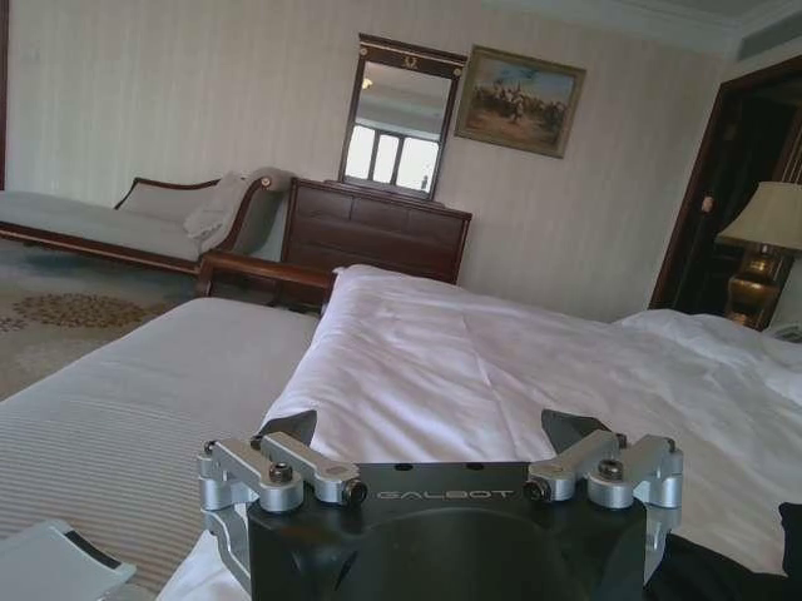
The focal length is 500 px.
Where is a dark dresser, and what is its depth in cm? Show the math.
Position in the image: (341, 224)
Endpoints: (287, 219), (462, 245)
Size in the image = sqrt((462 - 287)^2 + (245 - 219)^2) = 177 px
Physical size: about 111.6 cm
Depth = focal length * physical size / size in the image = 500 * 111.6 / 177 = 315.3 cm
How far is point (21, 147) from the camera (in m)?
3.424
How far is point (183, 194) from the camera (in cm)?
337.0
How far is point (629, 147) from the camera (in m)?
3.500
